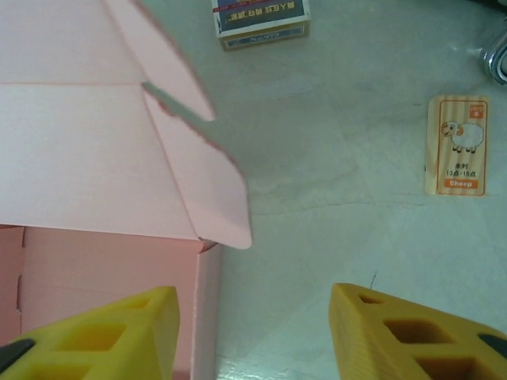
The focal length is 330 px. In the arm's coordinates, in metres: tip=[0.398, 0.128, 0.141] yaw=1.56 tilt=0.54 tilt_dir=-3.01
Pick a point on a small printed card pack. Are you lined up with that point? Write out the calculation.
Small printed card pack: pixel (260, 10)
Where the gripper would land: (269, 245)
Offset right in the image ~ -0.002 m
Offset up in the image ~ 0.148 m
Image right, in the arm's axes = (cos(yaw), sin(yaw)) = (cos(1.56), sin(1.56)) = (0.011, 1.000)
Image up, in the arm's axes = (-sin(yaw), cos(yaw)) = (-1.000, 0.011)
Move = offset right * image right + offset up * image up = -0.002 * (0.011, 1.000) + 0.148 * (-1.000, 0.011) = (-0.148, 0.000) m
Goal = tip + move = (0.398, 0.128) + (-0.148, 0.000) = (0.250, 0.128) m
Length of the move = sqrt((-0.148)**2 + 0.000**2) = 0.148 m
Lined up (within 0.02 m)? 0.148 >= 0.02, so no
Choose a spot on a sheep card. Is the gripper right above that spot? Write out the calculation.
Sheep card: pixel (458, 147)
Where the gripper would land: (269, 245)
Offset right in the image ~ 0.112 m
Offset up in the image ~ 0.059 m
Image right, in the arm's axes = (cos(yaw), sin(yaw)) = (cos(1.56), sin(1.56)) = (0.011, 1.000)
Image up, in the arm's axes = (-sin(yaw), cos(yaw)) = (-1.000, 0.011)
Move = offset right * image right + offset up * image up = 0.112 * (0.011, 1.000) + 0.059 * (-1.000, 0.011) = (-0.058, 0.113) m
Goal = tip + move = (0.398, 0.128) + (-0.058, 0.113) = (0.340, 0.241) m
Length of the move = sqrt((-0.058)**2 + 0.113**2) = 0.127 m
Lined up (within 0.02 m)? 0.127 >= 0.02, so no
